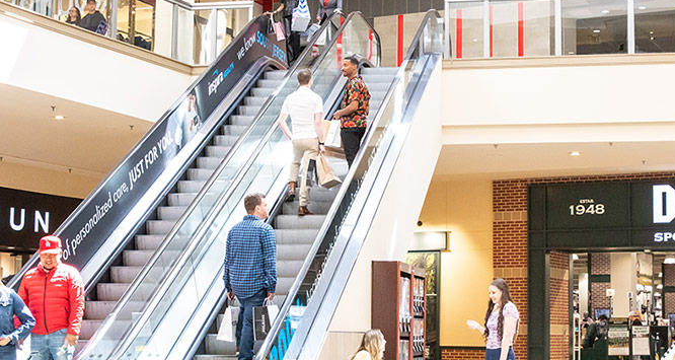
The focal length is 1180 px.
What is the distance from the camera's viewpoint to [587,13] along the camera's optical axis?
16126 mm

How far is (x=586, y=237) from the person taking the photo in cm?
2044

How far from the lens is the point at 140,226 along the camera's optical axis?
11.6 metres

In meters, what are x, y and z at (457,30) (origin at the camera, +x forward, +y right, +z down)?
(16.60, 1.69, -2.10)

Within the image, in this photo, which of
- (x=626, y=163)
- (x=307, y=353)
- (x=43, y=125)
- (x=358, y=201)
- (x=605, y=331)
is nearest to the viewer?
(x=307, y=353)

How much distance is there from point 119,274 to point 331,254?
7.20 feet

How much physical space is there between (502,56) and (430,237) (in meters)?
5.92

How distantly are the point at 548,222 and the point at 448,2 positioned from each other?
5.63m

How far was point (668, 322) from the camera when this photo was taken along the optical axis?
23.4 m

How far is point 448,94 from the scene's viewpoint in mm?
16439

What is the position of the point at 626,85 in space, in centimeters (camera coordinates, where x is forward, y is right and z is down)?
(1596, 392, -128)

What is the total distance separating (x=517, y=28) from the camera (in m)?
16.4

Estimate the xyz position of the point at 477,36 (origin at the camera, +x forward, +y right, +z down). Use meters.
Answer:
(16.54, 1.97, -2.02)

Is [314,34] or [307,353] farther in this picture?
[314,34]

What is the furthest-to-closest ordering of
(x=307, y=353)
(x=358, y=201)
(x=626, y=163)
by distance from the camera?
(x=626, y=163), (x=358, y=201), (x=307, y=353)

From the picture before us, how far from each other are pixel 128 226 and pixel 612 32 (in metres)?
7.77

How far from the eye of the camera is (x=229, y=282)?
906 centimetres

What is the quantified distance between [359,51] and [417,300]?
18.7ft

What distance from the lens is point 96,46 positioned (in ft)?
45.7

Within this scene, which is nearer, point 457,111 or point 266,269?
point 266,269

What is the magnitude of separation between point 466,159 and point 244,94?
4.69m

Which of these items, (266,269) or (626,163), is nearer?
(266,269)

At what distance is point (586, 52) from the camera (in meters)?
16.1
